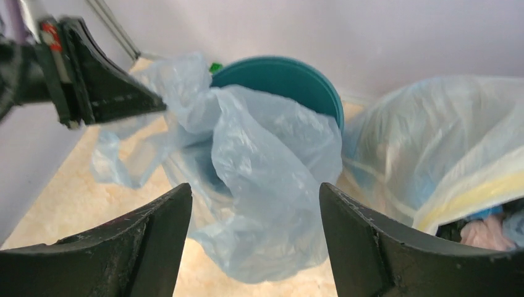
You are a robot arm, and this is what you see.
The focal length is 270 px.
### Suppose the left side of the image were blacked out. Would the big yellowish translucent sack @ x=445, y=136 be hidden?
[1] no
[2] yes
1

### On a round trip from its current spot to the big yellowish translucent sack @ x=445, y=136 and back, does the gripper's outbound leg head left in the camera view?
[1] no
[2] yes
1

